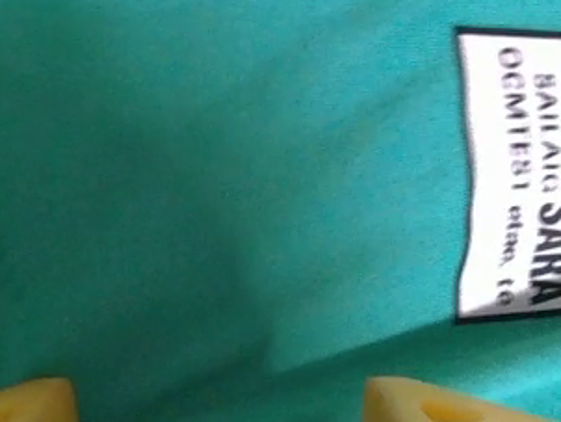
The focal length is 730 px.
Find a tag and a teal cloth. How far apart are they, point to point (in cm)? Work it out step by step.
Tag: pixel (543, 114), depth ≈ 11.9 cm
Teal cloth: pixel (32, 49), depth ≈ 10.0 cm
Gap in the image plane ≈ 8.0 cm
Depth gap = 11.9 − 10.0 = 1.9 cm
Total distance = √(gap in the image plane² + depth gap²) = √(8.0² + 1.9²) = 8.2 cm
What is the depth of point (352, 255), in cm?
11.2
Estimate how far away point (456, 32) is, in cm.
11.7
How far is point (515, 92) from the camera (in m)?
0.118
